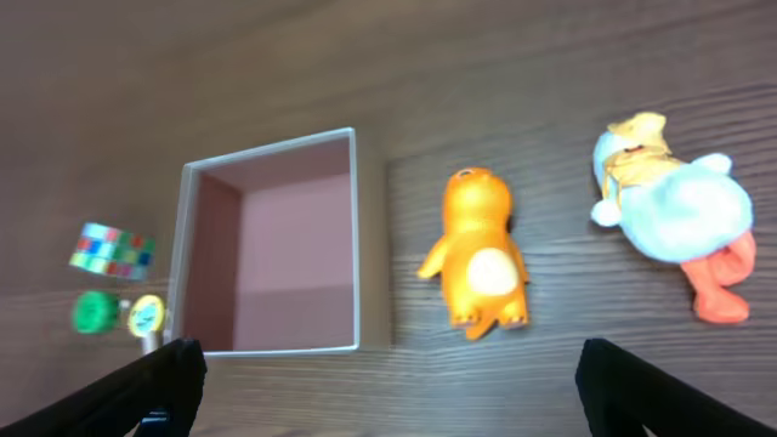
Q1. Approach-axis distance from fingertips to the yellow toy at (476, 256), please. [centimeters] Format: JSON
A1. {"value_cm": 20.0}

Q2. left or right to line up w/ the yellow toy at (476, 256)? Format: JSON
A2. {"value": "right"}

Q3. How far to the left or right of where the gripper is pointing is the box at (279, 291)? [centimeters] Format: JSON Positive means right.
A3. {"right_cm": -11.9}

